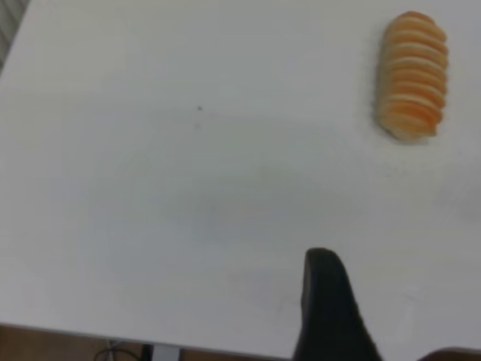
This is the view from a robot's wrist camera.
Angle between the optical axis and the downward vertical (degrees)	27 degrees
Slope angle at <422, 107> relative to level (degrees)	16 degrees
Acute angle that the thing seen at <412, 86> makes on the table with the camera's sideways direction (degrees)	76 degrees
